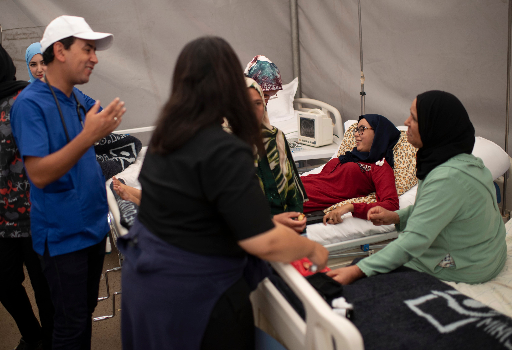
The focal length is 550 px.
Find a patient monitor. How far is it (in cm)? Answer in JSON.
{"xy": [314, 127], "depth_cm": 383.4}
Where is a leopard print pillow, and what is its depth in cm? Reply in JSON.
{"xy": [399, 170], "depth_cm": 304.5}
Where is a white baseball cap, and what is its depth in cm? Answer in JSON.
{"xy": [74, 30], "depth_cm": 196.9}
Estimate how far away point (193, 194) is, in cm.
158.3
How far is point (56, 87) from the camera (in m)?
1.992
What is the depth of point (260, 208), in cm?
156.1
